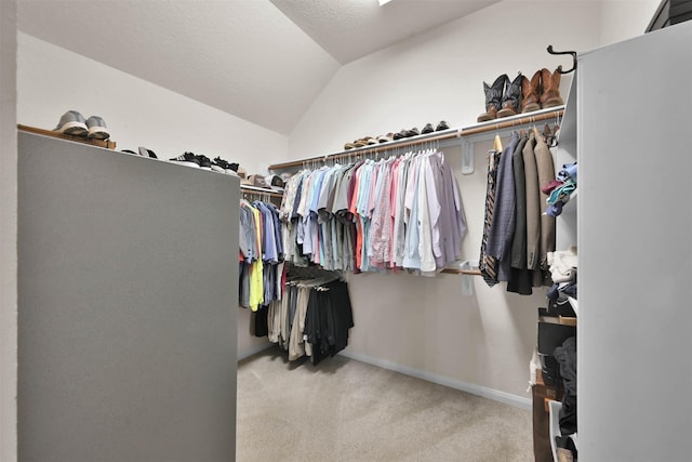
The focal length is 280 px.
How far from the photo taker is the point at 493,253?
1.46m

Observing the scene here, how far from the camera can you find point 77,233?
0.69m

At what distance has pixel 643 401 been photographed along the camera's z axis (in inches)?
23.8

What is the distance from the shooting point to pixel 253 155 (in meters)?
2.84

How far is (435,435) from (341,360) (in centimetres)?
114

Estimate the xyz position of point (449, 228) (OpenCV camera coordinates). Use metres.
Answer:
(0.69, -0.01, 1.83)

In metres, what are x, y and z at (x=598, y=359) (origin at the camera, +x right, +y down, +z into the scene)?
(0.59, 0.30, 0.65)

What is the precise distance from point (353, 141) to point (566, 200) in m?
2.00

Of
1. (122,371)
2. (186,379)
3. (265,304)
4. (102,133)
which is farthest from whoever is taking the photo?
(265,304)

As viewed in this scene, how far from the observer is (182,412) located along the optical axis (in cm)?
89

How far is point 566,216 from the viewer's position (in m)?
1.28

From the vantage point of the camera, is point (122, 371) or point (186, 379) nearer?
point (122, 371)

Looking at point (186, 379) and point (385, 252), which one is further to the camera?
point (385, 252)

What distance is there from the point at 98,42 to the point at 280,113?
1.43m

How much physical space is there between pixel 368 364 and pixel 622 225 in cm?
232

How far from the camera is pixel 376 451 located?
1.52 meters

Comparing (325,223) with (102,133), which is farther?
(325,223)

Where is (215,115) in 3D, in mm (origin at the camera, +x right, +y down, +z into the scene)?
(-1193, -1059, 2529)

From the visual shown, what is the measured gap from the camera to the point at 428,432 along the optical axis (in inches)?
65.1

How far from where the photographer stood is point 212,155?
8.25 feet

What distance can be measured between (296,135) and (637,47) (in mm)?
2845

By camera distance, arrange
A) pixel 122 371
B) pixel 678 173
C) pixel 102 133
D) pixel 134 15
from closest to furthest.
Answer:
pixel 678 173
pixel 122 371
pixel 102 133
pixel 134 15

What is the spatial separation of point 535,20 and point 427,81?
0.75 m
